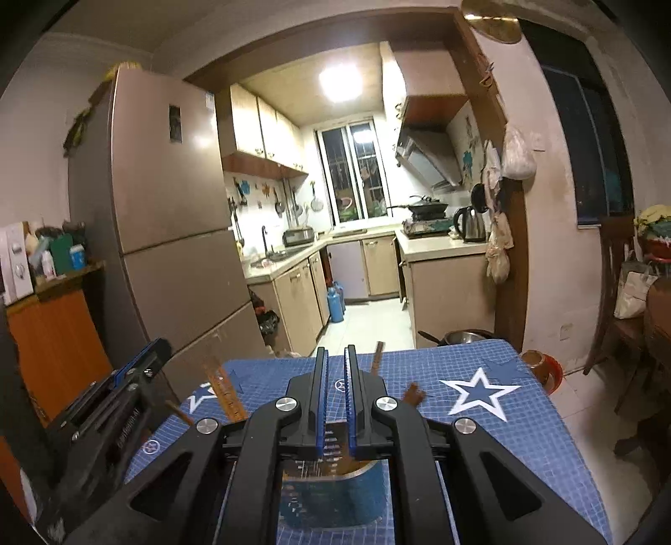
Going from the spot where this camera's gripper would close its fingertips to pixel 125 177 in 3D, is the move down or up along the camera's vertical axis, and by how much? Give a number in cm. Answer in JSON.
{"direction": "up", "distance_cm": 36.7}

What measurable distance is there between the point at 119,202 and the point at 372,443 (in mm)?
849

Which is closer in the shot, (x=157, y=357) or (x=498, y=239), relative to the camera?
(x=157, y=357)

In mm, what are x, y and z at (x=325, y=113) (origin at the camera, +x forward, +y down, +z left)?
(2638, -2097, 110)

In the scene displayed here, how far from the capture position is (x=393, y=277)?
2.84m

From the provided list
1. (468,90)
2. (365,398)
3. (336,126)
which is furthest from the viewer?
(336,126)

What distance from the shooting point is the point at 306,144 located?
3.02 meters

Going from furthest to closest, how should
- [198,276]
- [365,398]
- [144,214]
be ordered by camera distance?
[198,276]
[144,214]
[365,398]

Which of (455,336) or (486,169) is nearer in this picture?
(486,169)

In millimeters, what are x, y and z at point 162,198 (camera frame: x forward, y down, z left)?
(697, -294, 579)

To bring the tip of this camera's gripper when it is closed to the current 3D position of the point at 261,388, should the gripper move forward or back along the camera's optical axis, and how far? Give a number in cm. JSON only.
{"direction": "forward", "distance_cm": 42.4}

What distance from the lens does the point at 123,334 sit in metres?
0.69

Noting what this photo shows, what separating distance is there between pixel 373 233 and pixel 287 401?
9.228ft

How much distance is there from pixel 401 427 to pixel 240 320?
3.596 ft

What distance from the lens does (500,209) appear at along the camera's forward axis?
1.02m

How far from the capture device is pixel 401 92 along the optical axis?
3.798 feet

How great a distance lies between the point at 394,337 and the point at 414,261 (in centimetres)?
97.4

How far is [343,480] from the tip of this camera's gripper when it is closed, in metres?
0.14

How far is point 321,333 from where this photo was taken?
2.50 m

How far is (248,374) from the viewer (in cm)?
62.0

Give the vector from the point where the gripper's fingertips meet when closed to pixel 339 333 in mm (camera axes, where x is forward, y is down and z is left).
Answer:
(2308, 417, -53)

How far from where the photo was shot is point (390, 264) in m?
2.79

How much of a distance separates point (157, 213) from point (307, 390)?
0.86 m

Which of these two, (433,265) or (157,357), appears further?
(433,265)

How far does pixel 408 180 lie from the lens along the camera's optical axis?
113.23 inches

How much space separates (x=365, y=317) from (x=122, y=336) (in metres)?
2.25

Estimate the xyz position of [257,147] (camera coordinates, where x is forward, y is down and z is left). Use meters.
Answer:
(1.795, -1.106, 0.616)
